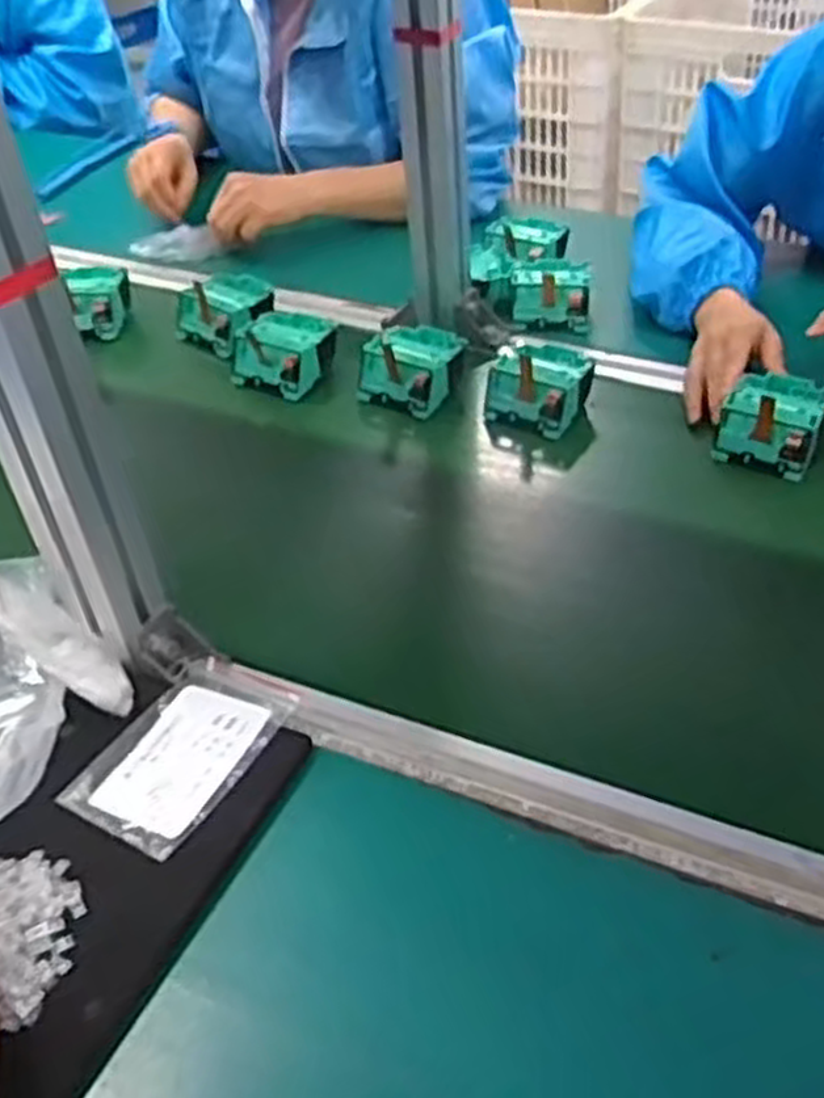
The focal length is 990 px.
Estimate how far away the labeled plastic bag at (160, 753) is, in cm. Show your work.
Edges: (252, 683), (104, 831)
Actual size ≈ 11.8 cm
Apparent size = √((252 − 104)² + (831 − 683)²) = 209 px
Depth = focal length × actual size / apparent size = 990 × 11.8 / 209 = 55.9 cm
